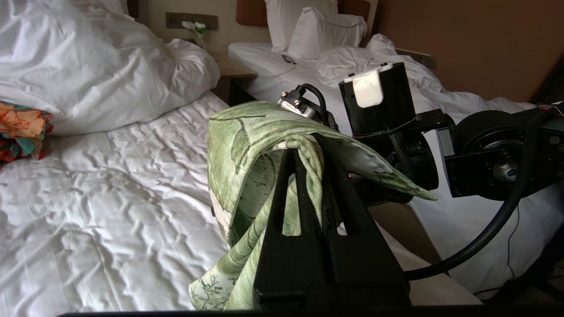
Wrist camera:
Where along the depth axis is the orange floral garment at (22, 129), counting from the camera? Use millimeters. Number only.

664

Is the spot at (48, 265) farther from the camera than the bed at (97, 198), or is it the other way around?

bed at (97, 198)

Tell me how far into the scene the spot at (357, 28) sits, measured from the camera. Use millimeters. Number only.

2131

Who is nearer to the camera, the spot at (287, 53) or the spot at (411, 216)?

spot at (411, 216)

which one is more distant the spot at (170, 93) or the spot at (395, 22)

spot at (395, 22)

What depth would a depth sensor at the camera report for the spot at (555, 230)? Use millimeters. Number only.

972

How distant is the bed at (97, 198) from the orange floral garment at (22, 129)? Use millimeters. Number only.

253

